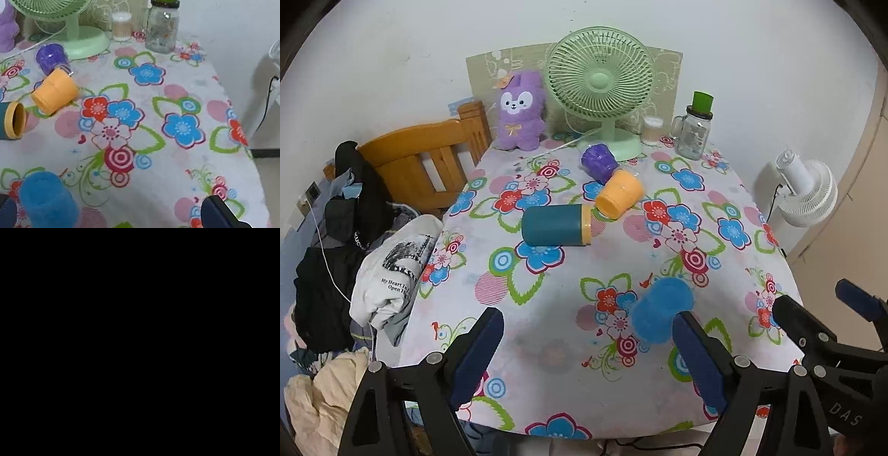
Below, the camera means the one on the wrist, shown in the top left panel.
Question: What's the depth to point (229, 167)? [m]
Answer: That's 0.371 m.

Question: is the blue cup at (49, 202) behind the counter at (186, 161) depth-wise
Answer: No

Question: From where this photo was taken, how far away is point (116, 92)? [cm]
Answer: The depth is 48.0 cm.

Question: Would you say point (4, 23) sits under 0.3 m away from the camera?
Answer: No

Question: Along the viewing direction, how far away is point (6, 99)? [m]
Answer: Roughly 0.443 m.

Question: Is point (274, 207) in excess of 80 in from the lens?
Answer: No

